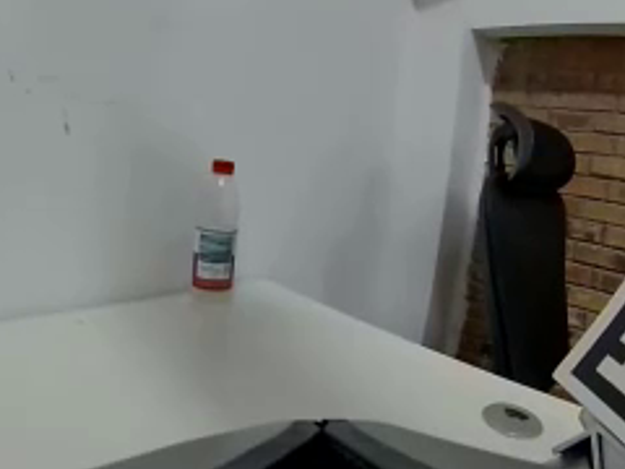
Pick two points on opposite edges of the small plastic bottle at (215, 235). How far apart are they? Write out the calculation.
Physical size ≈ 19.7 cm
Edge pixels: (212, 291), (221, 161)
Size in pixels = √((221 - 212)² + (291 - 161)²) = 130 px
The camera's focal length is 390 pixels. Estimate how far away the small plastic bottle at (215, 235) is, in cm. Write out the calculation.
Distance from the camera = focal length × physical size / size in pixels = 390 × 19.7 / 130 = 59.1 cm
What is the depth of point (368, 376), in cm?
48.0
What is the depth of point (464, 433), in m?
0.374
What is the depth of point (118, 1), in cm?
50.1
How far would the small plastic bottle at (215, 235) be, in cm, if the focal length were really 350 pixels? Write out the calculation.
Distance from the camera = focal length × physical size / size in pixels = 350 × 19.7 / 130 = 53.0 cm
